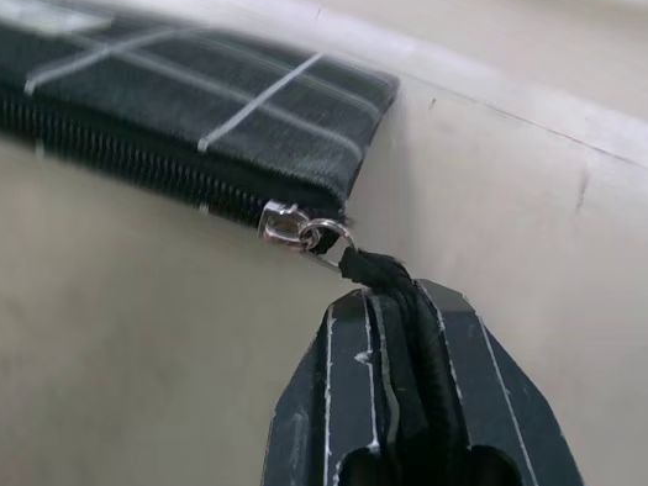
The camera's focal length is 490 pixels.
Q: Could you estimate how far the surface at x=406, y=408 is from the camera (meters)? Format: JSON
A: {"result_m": 0.062}
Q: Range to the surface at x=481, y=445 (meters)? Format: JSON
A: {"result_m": 0.055}
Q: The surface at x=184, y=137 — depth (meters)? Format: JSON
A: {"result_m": 0.098}
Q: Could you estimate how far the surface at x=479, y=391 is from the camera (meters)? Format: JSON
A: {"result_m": 0.060}
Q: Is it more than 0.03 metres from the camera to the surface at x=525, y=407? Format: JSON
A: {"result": true}
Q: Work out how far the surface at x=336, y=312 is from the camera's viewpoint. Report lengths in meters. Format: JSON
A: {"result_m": 0.076}
